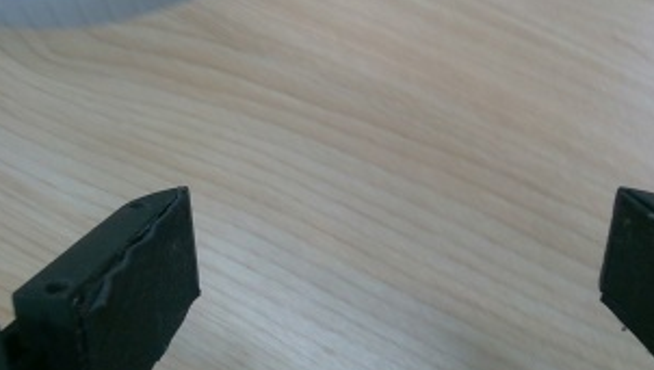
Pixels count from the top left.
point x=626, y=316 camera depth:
0.08 m
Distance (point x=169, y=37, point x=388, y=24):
0.09 m
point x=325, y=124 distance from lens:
0.17 m
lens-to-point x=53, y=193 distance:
0.15 m
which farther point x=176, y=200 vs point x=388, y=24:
point x=388, y=24
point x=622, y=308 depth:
0.08 m
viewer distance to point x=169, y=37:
0.19 m
